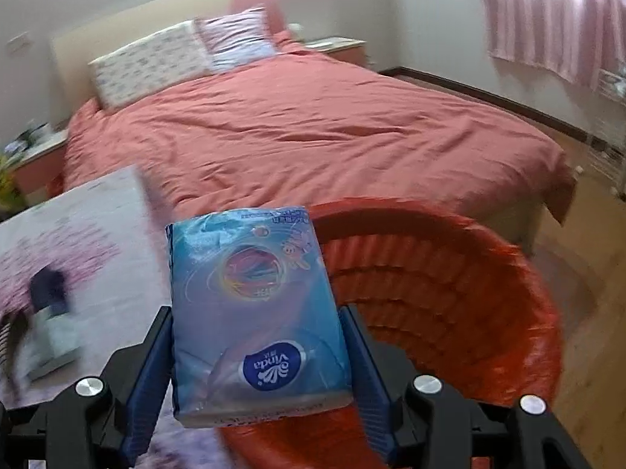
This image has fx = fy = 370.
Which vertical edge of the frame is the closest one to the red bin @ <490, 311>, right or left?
right
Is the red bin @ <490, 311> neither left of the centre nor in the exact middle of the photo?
yes
